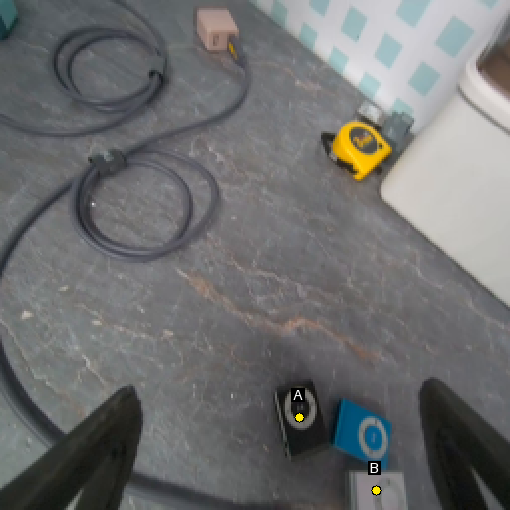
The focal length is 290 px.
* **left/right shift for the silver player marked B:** Right: 6.4 cm.
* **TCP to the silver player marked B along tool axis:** 3.7 cm.
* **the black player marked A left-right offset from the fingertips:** Right: 1.5 cm.
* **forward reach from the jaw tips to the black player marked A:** 6.1 cm.
